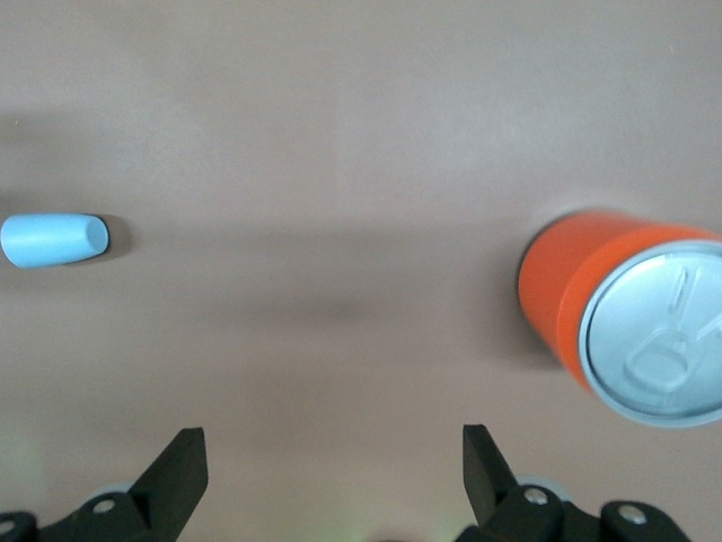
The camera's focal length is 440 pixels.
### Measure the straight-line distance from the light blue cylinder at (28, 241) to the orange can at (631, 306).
70.4 centimeters

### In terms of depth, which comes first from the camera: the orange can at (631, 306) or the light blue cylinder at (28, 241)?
the orange can

